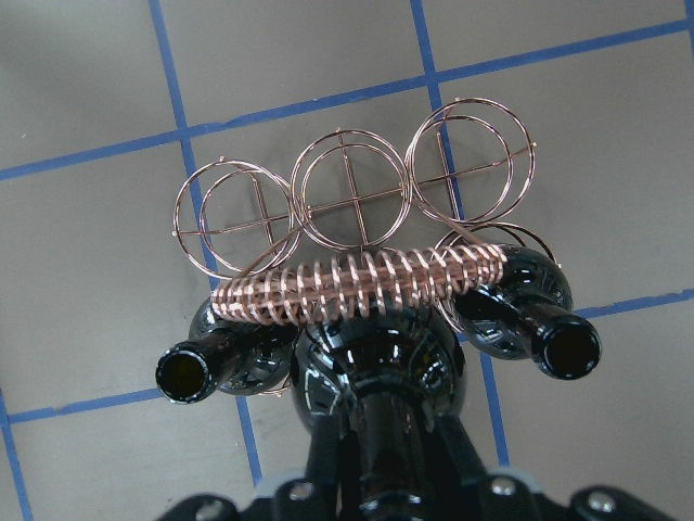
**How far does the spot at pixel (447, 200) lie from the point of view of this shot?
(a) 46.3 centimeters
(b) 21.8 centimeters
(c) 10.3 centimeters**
(a) 46.3 centimeters

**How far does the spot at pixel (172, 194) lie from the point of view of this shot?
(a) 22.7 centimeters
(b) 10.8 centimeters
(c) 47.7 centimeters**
(c) 47.7 centimeters

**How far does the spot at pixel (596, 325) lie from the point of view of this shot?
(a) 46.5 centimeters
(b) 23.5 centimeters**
(a) 46.5 centimeters

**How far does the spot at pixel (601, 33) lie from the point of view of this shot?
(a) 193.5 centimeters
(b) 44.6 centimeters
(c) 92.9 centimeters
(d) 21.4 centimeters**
(b) 44.6 centimeters

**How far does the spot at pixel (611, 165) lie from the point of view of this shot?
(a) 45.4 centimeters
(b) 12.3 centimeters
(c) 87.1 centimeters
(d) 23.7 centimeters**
(a) 45.4 centimeters

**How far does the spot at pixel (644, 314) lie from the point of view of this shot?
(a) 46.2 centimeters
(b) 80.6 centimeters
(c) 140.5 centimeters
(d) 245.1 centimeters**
(a) 46.2 centimeters

